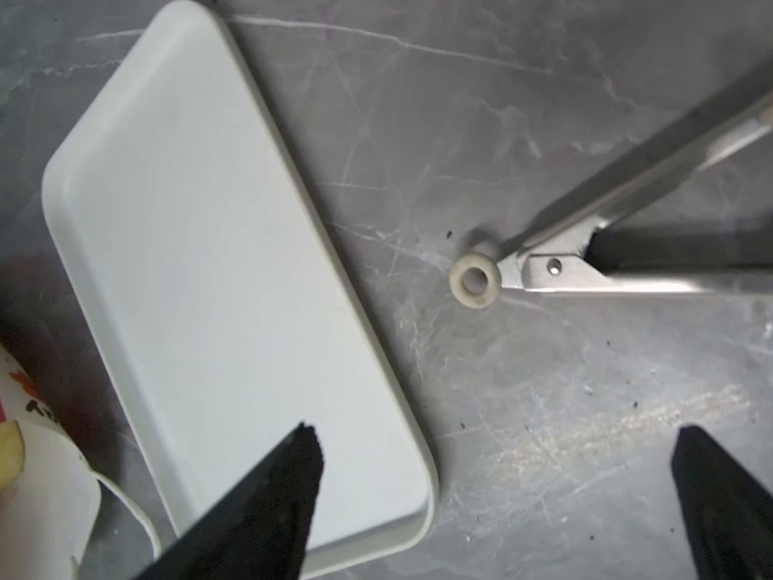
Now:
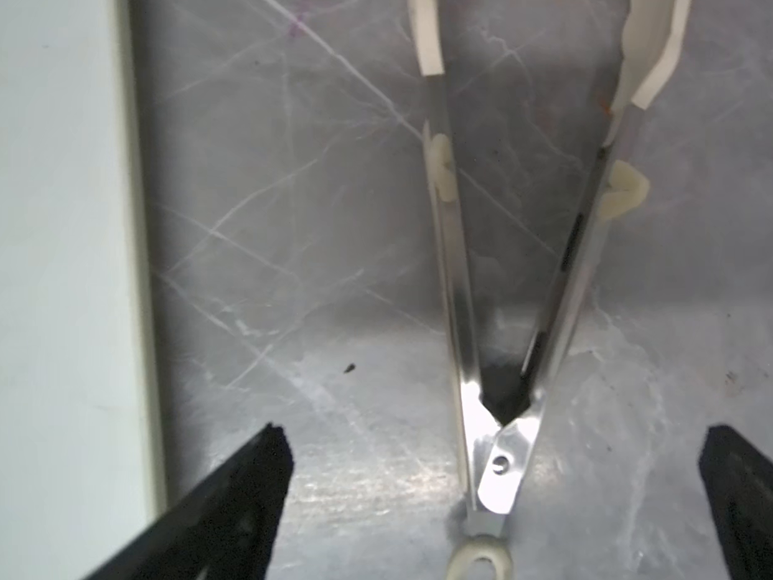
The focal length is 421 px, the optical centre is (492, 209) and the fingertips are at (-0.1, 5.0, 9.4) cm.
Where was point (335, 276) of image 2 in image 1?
[415, 176]
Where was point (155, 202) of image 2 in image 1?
[310, 183]
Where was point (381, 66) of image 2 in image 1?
[381, 17]
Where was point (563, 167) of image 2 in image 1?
out of view
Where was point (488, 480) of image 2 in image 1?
[544, 279]
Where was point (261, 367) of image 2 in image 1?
[400, 255]
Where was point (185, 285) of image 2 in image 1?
[344, 223]
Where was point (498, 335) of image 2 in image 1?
[540, 164]
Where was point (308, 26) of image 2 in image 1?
[333, 24]
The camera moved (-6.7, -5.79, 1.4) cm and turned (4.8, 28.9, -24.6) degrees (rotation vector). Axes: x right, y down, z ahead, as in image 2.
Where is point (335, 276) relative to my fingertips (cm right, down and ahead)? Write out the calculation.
In image 1: (415, 176)
Lens distortion: small
Corrected for the turn = (415, 176) rotated by (-4.8, -28.9, 24.6) degrees = (179, 118)
Parallax in y = 118 - 276 = -158 px
Pixels from centre = 118 - 209 = -91 px
Depth = (focal length · move down - pixels from centre · move ahead) / parallax = (421 · (-5.79) - (-91) · 1.4) / (-158) = (-2437.59 - (-127.4)) / (-158) = -2310.19 / (-158) = 14.6 cm
Right of the camera = (x - centre x) · depth / focal length = (335 - 492) · 14.6 / 421 = -5.4 cm
Down from the camera = (y - centre y) · depth / focal length = (276 - 209) · 14.6 / 421 = 2.3 cm
From the fingertips = (right, down, depth) - fingertips = (-5.4, 2.3, 14.6) - (-0.1, 5.0, 9.4) = (-5.3, -2.7, 5.2) cm
If I closed now, would that point be between the fingertips? no
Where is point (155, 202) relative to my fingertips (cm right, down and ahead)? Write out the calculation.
In image 1: (310, 183)
Lens distortion: small
Corrected for the turn = (310, 183) rotated by (-4.8, -28.9, 24.6) degrees = (3, 48)
Parallax in y = 48 - 202 = -154 px
Pixels from centre = 48 - 209 = -161 px
Depth = (focal length · move down - pixels from centre · move ahead) / parallax = (421 · (-5.79) - (-161) · 1.4) / (-154) = (-2437.59 - (-225.4)) / (-154) = -2212.19 / (-154) = 14.4 cm
Right of the camera ≈ -11.7 cm
Down from the camera ≈ -0.2 cm
From the fingertips = (right, down, depth) - fingertips = (-11.7, -0.2, 14.4) - (-0.1, 5.0, 9.4) = (-11.6, -5.2, 5.0) cm
If I closed now, would that point be between the fingertips? no
